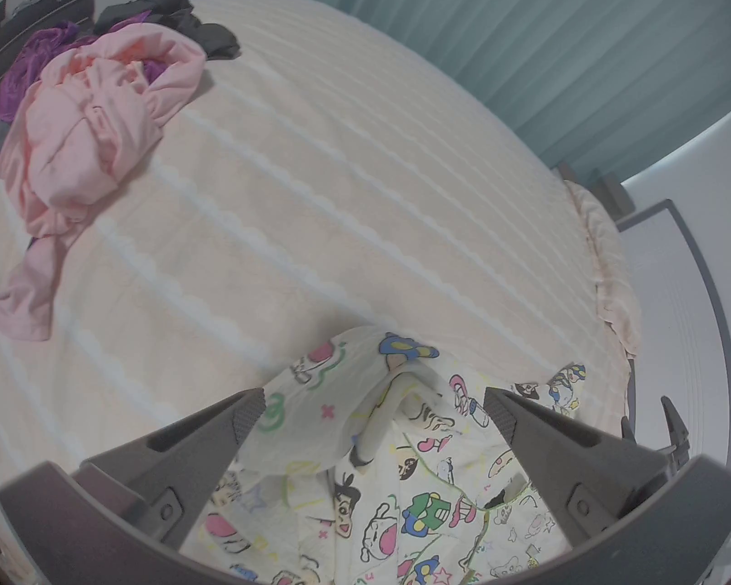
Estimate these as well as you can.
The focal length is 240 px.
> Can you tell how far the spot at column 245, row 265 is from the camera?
Roughly 7.2 in
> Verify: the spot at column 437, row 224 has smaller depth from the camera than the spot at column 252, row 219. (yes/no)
No
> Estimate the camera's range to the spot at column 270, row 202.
Roughly 8.2 in
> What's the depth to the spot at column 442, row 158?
Roughly 14.4 in
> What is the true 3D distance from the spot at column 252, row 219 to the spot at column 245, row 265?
Roughly 1.8 in
